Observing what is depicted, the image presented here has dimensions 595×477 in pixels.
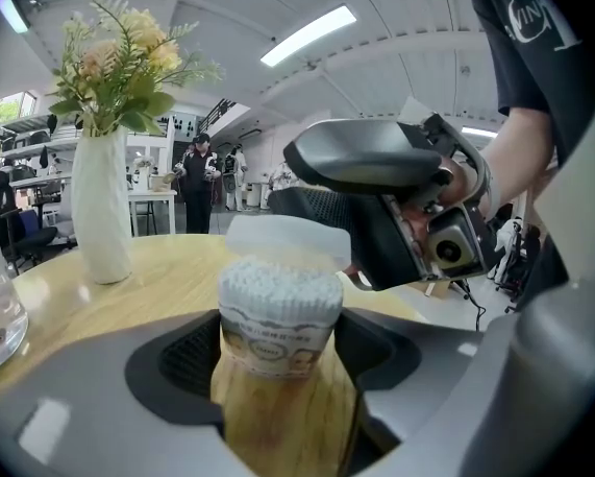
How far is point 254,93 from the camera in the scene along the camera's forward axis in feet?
8.340

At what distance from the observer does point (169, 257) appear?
0.216 metres

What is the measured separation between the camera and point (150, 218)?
1.826 m

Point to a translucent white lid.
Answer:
(289,240)

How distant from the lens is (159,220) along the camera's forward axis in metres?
2.160

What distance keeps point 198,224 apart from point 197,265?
1.924 metres

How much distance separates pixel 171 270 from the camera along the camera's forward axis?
0.185m

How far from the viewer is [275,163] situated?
4396mm

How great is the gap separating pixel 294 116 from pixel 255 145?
2069 mm

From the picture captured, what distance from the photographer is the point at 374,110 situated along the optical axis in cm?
280.5

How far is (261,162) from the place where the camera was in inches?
190.28

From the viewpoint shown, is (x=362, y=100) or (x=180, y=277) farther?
(x=362, y=100)

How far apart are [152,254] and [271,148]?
16.824ft

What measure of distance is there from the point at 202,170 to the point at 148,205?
107.6 centimetres

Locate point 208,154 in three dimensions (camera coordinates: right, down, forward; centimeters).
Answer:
(-101.4, -98.0, 151.4)

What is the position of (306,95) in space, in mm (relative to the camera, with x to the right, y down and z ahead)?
(271, -2954, 2571)
